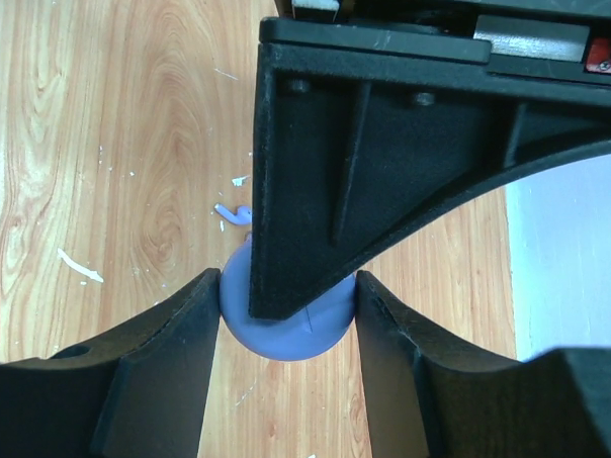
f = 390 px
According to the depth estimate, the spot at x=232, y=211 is 328 mm from the camera.
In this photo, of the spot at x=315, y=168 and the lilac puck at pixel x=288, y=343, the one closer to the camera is the spot at x=315, y=168.
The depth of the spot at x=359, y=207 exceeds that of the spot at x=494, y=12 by 27 mm.
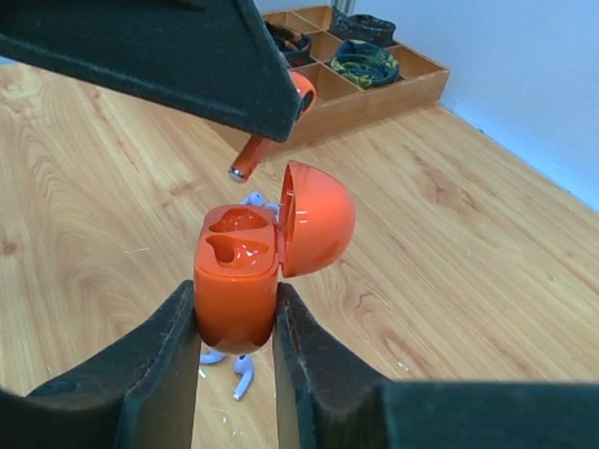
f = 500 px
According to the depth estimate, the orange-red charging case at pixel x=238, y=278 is 112 mm from the camera.
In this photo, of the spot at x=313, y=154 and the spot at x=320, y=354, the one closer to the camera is the spot at x=320, y=354.
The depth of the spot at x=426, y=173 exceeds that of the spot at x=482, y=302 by 143 mm.
